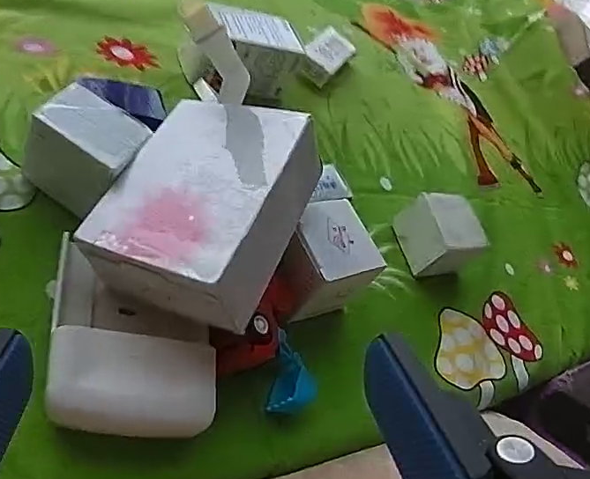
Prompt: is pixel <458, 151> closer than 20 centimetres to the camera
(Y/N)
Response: N.

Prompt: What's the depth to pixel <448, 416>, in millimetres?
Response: 90 millimetres.

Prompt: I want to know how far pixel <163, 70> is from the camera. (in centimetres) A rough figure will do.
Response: 32 centimetres.

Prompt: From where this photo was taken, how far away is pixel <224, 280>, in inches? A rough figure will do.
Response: 7 inches.

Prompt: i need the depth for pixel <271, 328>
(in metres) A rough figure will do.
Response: 0.21 metres.

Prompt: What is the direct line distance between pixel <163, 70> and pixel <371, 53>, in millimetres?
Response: 228 millimetres.

